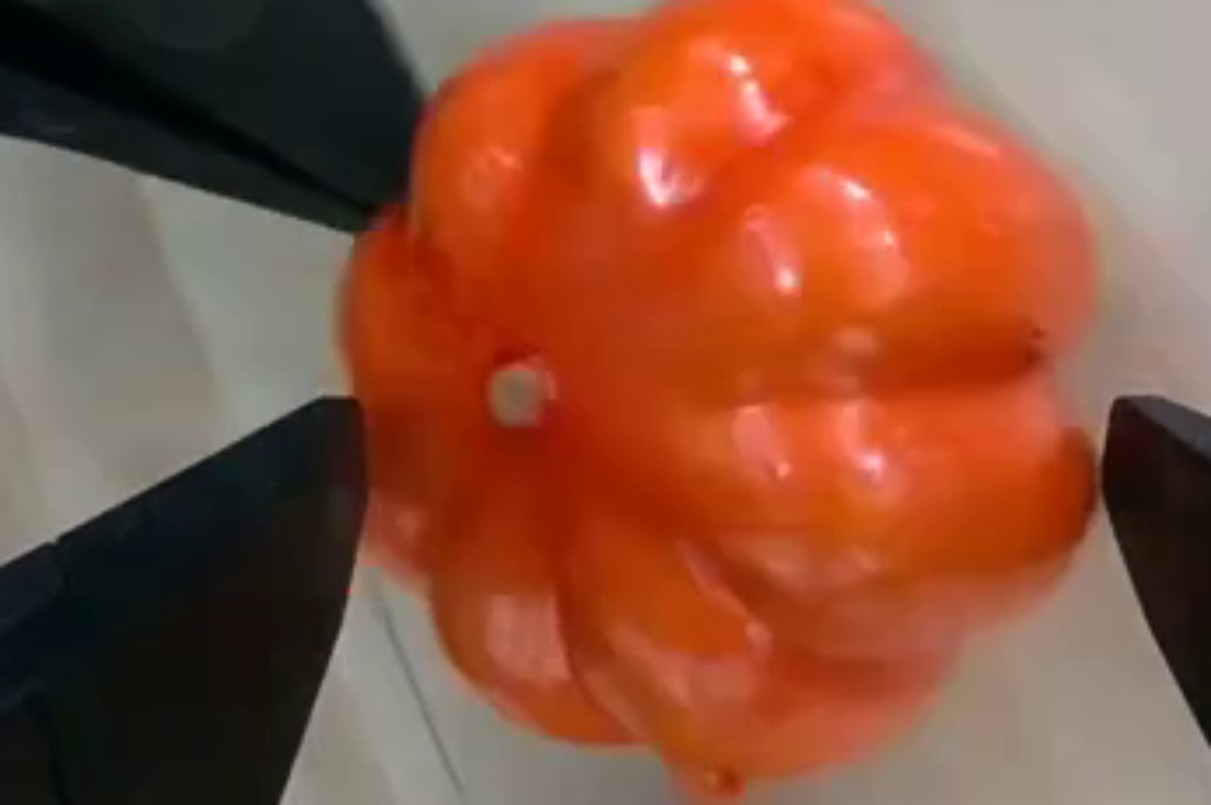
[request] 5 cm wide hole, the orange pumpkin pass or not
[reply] Nope
